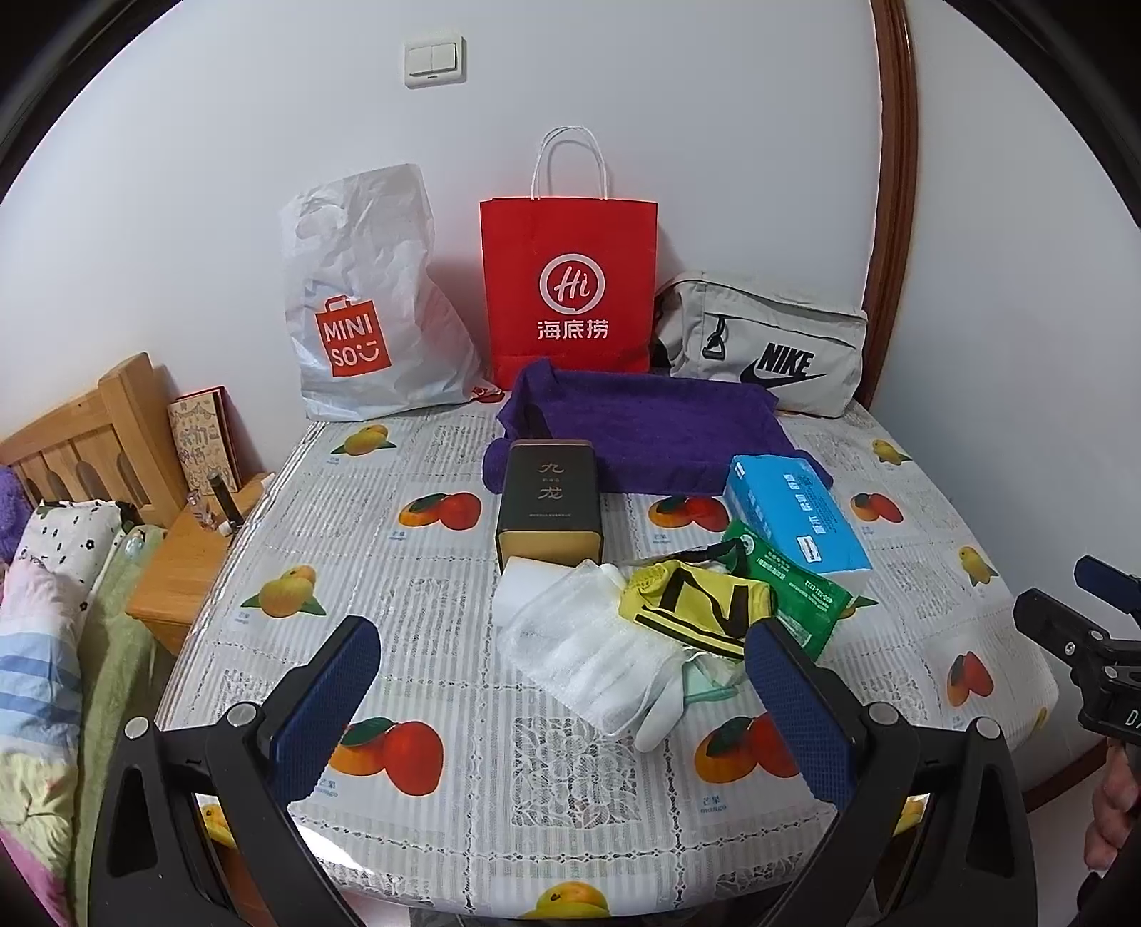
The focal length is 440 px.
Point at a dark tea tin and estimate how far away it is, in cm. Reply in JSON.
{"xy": [549, 499], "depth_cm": 34.1}
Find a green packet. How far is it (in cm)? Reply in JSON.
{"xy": [792, 590], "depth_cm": 28.5}
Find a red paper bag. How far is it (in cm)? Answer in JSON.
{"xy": [570, 277], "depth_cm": 51.8}
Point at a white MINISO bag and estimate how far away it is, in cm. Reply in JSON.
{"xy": [363, 306], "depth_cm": 42.9}
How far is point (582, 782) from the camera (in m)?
0.230
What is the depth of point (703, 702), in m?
0.271
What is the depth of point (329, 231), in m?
0.365
